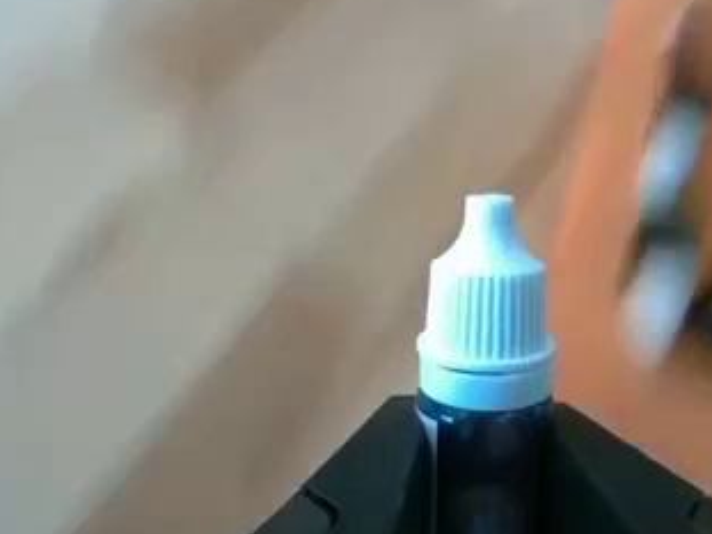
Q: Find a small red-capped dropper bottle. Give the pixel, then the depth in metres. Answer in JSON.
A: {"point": null, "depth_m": null}
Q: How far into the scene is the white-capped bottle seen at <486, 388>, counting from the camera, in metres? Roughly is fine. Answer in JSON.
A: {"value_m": 0.09}
